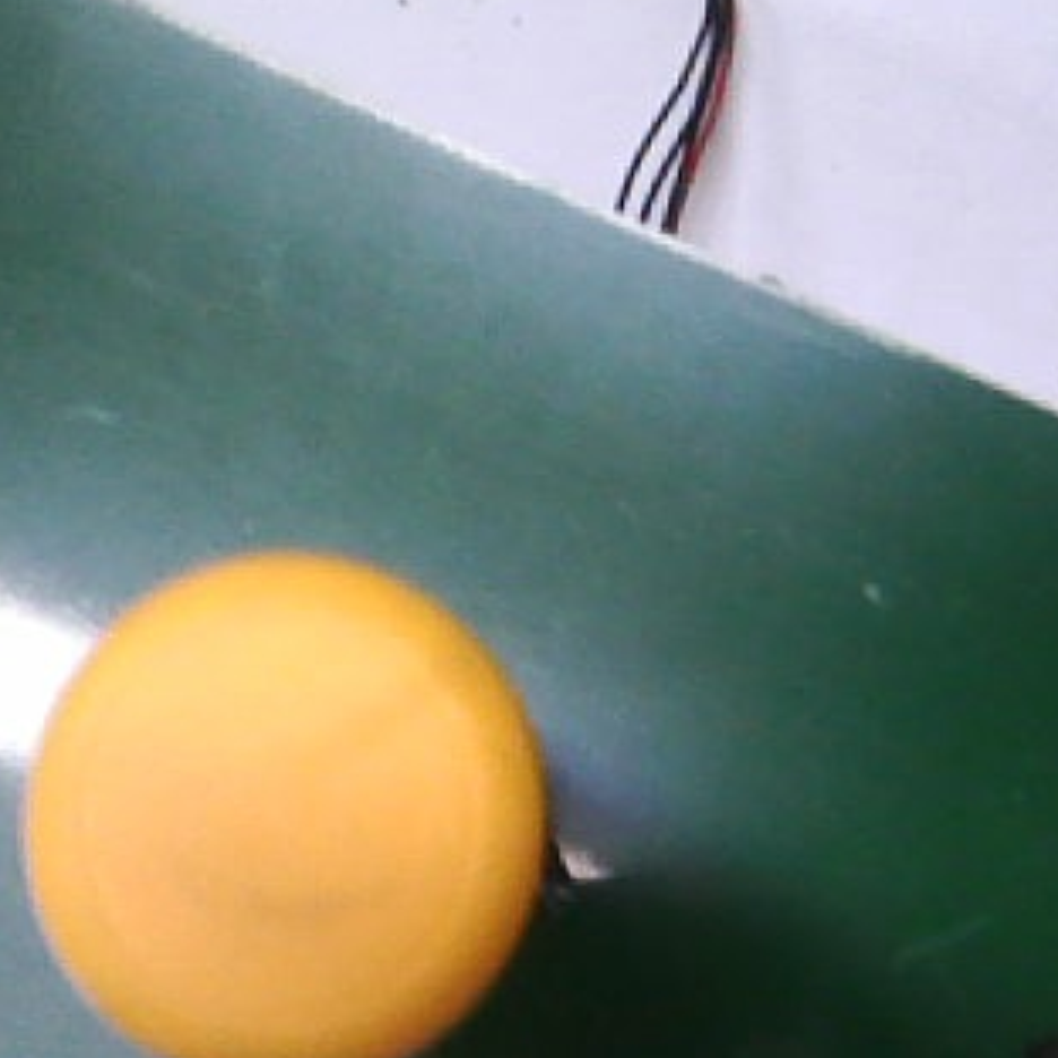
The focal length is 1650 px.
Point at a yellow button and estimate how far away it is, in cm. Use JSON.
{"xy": [286, 815], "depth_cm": 10.5}
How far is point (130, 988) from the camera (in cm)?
10.6
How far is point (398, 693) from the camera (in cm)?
10.7
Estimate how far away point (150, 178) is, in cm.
20.2
